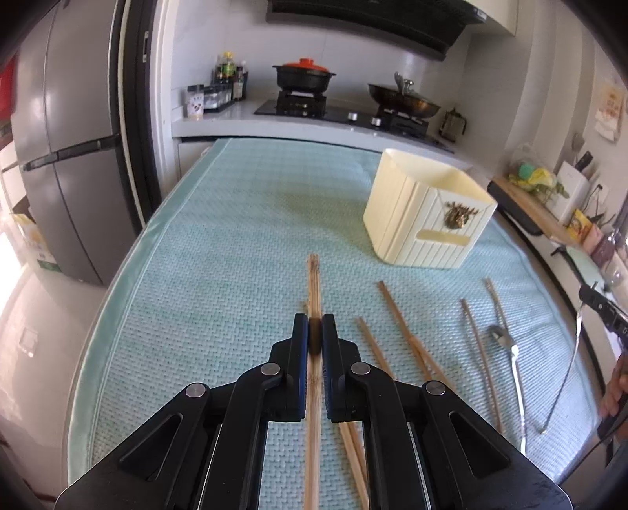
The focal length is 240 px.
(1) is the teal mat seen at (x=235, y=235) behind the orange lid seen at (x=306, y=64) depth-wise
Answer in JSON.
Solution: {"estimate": false}
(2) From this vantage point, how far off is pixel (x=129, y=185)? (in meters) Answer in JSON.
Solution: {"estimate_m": 0.609}
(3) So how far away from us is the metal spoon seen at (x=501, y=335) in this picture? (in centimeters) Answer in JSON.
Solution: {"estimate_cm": 24.8}
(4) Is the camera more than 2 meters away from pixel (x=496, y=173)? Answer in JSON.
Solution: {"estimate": false}
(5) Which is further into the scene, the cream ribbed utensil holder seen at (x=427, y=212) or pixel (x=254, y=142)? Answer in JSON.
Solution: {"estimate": "pixel (x=254, y=142)"}
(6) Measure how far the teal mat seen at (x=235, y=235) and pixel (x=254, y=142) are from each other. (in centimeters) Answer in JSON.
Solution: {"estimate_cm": 40.6}
